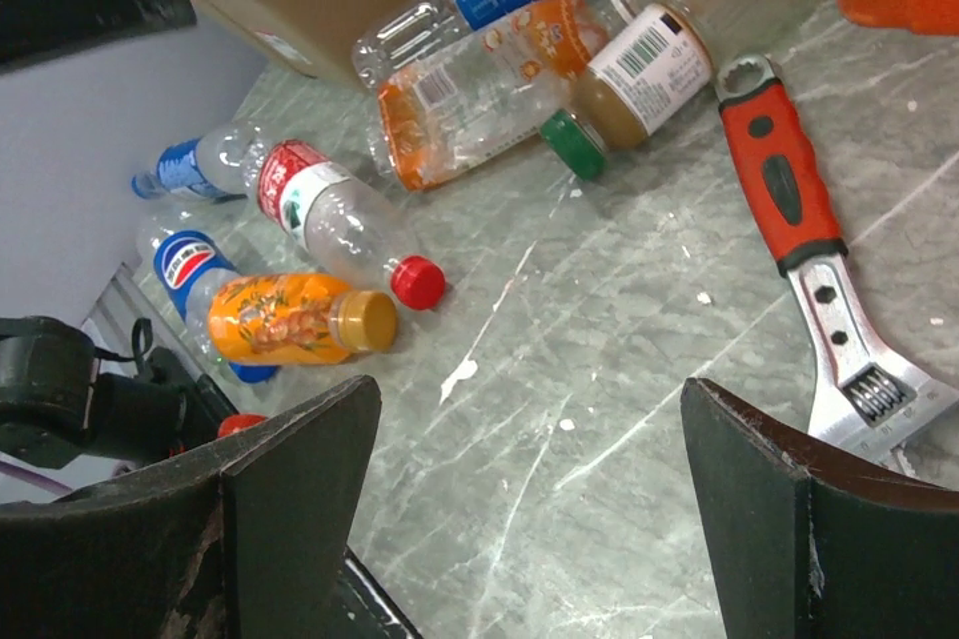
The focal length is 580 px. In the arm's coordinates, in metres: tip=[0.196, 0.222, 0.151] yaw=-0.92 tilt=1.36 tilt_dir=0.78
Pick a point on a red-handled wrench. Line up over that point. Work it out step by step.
Red-handled wrench: pixel (877, 400)
Going straight down, the gripper lands at: (701, 476)
Error right in the picture ≈ 0.076 m
Error up in the picture ≈ 0.020 m
Picture right, in the arm's axes = (cos(yaw), sin(yaw)) = (cos(-0.92), sin(-0.92)) = (0.606, -0.796)
Picture up, in the arm's axes = (-sin(yaw), cos(yaw)) = (0.796, 0.606)
Move = error right × picture right + error up × picture up = 0.076 × (0.606, -0.796) + 0.020 × (0.796, 0.606) = (0.062, -0.048) m
Target = tip + move = (0.196, 0.222) + (0.062, -0.048) = (0.258, 0.174) m
Length of the move = √(0.062² + (-0.048)²) = 0.078 m
Lined up before the move (within 0.02 m)? 0.078 ≥ 0.02, so no
